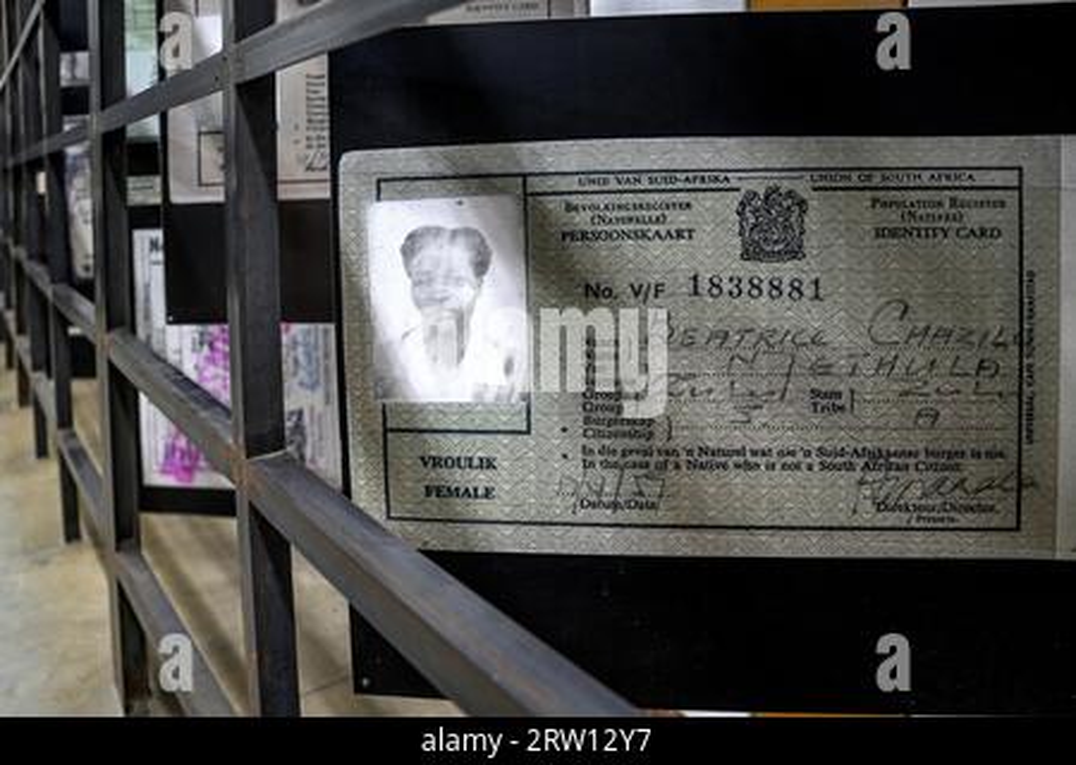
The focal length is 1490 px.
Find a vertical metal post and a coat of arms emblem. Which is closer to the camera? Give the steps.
Vertical metal post: pixel (37, 235), depth ≈ 410.7 cm
Coat of arms emblem: pixel (771, 225), depth ≈ 143.5 cm
Compare the depths: 143.5 < 410.7
Closer to the camera: coat of arms emblem
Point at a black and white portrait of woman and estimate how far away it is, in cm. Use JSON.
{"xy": [450, 300], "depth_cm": 150.1}
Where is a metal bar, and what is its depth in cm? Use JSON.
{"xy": [424, 603], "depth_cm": 125.2}
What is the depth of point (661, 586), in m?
1.493
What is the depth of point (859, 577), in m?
1.451
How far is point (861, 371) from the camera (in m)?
1.431
